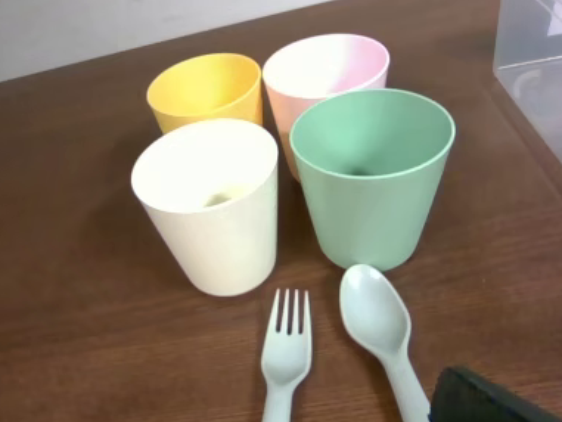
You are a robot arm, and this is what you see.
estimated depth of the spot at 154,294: 295 mm
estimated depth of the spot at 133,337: 273 mm
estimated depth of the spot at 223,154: 283 mm
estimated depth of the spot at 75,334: 279 mm
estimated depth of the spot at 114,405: 243 mm
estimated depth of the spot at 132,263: 317 mm
